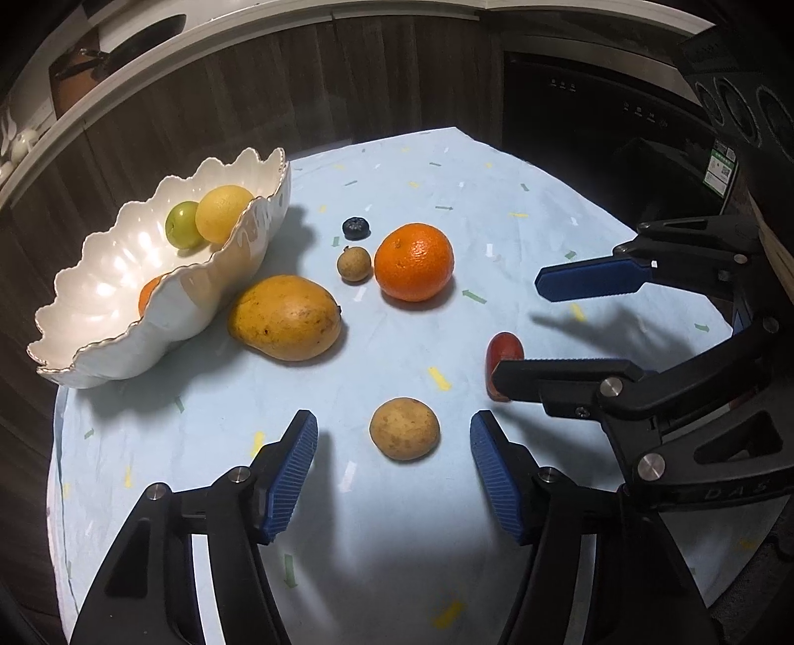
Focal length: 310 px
Given the location of the lemon at 219,209, what camera-frame translation (left/right, up/down, forward/back) would bring the orange at 415,260 to it? No need to be exact.
15 centimeters left, then 6 centimeters up, then 5 centimeters forward.
In the wrist camera image, does the blueberry need to be moved right or left to be at the lemon?
Left.
Is the width of the orange at 415,260 greater than 3 centimeters? Yes or no?
Yes.
Seen from the wrist camera, is moving the green fruit at 183,233 toward the orange at 415,260 a move to the right or to the left?
Right.
